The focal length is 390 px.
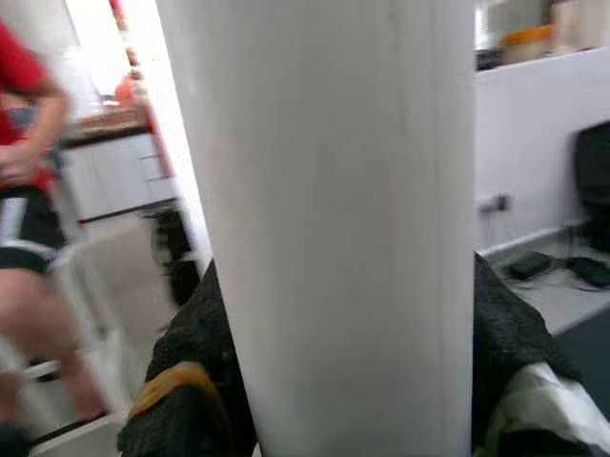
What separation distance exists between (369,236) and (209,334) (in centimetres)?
3.1

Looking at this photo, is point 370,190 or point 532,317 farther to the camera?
point 532,317

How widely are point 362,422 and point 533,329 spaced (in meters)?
0.033

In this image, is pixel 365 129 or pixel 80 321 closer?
pixel 365 129

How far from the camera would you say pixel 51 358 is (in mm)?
869

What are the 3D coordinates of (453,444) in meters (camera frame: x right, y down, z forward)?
(0.024, 0.035, 0.060)

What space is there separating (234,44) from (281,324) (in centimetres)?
3.7

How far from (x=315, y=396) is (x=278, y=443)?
1.5 centimetres

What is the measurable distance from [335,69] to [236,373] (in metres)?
0.046

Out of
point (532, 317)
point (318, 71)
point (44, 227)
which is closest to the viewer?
point (318, 71)

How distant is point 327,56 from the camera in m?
0.045

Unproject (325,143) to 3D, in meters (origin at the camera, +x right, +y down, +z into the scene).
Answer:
(0.003, -0.010, 0.047)

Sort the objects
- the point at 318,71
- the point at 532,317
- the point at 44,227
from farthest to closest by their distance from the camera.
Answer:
the point at 44,227, the point at 532,317, the point at 318,71

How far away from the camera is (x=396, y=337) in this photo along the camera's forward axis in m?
0.052

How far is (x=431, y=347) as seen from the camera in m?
0.053

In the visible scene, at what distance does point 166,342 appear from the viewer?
0.203 feet

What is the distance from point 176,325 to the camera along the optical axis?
0.065 metres

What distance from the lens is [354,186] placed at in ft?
0.159

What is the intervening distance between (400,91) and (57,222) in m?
1.059

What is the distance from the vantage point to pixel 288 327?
53 millimetres

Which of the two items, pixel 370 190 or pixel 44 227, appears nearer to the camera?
pixel 370 190

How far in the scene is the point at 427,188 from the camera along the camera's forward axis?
0.164 feet

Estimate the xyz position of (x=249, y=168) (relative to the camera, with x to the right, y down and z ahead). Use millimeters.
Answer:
(-7, -7, 51)
